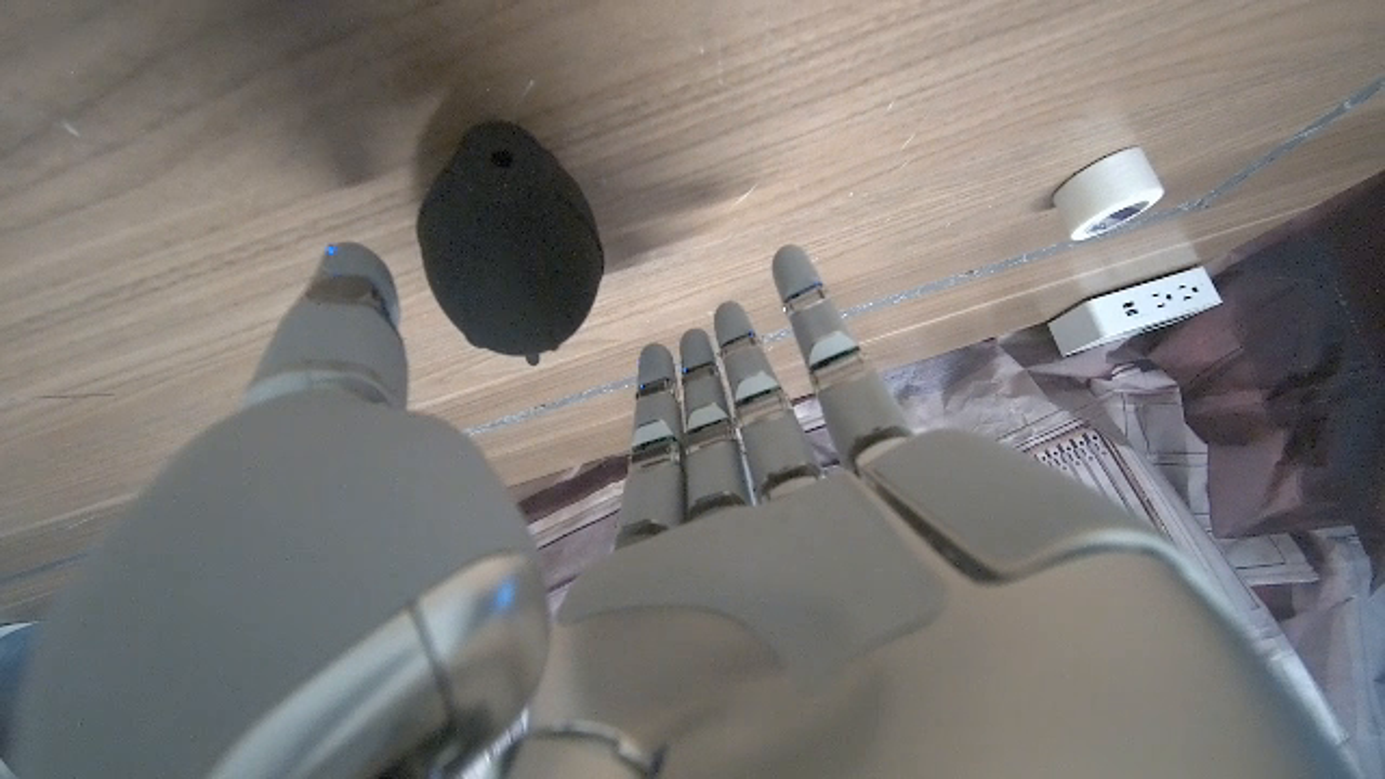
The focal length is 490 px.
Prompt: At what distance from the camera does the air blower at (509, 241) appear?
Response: 128 millimeters from the camera.

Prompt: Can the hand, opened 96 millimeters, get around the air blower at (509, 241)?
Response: Yes

